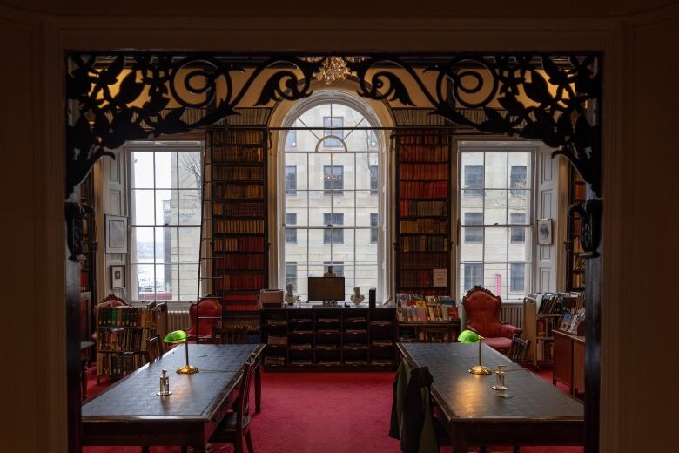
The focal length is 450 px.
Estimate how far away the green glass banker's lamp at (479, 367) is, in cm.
370.6
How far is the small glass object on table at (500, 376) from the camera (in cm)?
352.3
